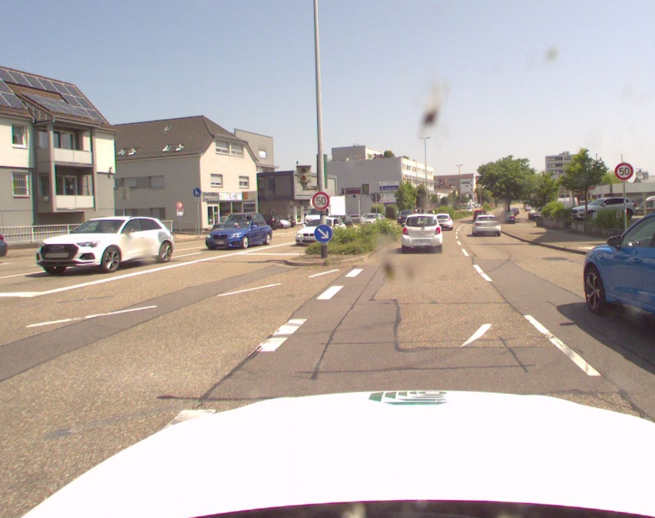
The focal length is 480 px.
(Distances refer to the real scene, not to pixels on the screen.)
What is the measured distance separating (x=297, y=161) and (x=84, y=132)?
27.9 metres

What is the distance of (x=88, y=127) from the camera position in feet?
119

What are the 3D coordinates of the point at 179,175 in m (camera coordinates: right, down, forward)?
(-14.28, -8.35, 49.86)

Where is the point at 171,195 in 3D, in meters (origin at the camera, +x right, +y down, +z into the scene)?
(-15.08, -6.47, 50.51)

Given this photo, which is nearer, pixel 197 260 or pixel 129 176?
pixel 197 260

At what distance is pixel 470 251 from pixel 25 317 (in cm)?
1505

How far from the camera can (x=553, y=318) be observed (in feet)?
20.9

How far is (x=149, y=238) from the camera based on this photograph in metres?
16.2

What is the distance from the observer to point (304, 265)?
15.3 m

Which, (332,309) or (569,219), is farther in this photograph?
(569,219)

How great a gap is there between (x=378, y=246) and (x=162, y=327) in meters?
12.2

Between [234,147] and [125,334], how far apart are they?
162ft

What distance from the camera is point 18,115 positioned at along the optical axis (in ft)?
109

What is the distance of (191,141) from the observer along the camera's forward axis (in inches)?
2002

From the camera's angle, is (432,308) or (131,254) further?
(131,254)

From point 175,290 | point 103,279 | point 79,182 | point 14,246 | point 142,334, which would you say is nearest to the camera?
point 142,334

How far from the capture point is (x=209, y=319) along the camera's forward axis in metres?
7.63

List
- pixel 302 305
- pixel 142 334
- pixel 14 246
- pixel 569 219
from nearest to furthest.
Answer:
1. pixel 142 334
2. pixel 302 305
3. pixel 14 246
4. pixel 569 219

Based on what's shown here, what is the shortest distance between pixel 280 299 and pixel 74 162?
31739 millimetres

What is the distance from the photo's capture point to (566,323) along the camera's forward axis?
20.7 feet

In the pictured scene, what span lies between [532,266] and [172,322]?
31.7ft

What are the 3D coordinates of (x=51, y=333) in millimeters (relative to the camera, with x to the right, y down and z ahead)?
(-3609, 939, 7236)

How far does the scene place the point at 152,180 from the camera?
5158cm
